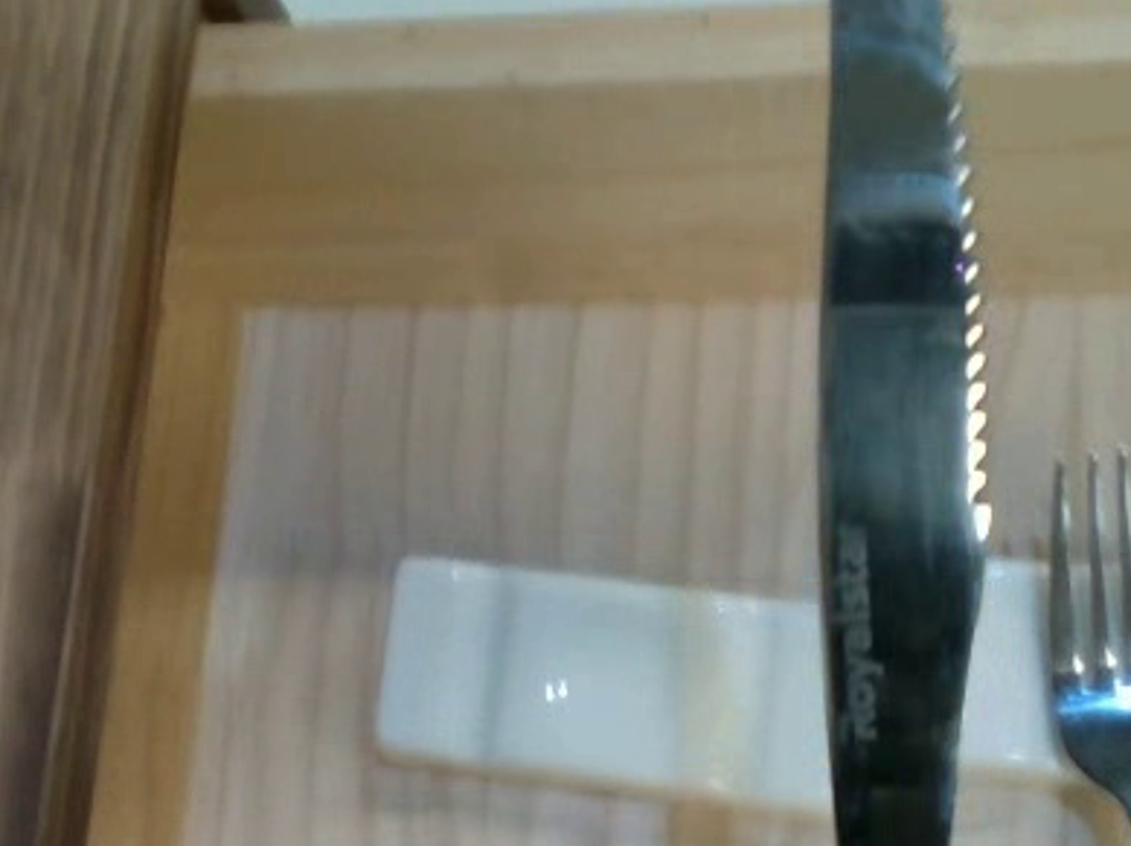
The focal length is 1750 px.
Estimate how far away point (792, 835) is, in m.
0.379
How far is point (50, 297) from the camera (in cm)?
32.0
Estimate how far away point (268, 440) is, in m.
0.425
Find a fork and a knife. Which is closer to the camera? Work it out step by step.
Fork: at (1123, 658), depth ≈ 35.2 cm
Knife: at (905, 469), depth ≈ 15.8 cm
Compare the depths: 15.8 < 35.2
Closer: knife
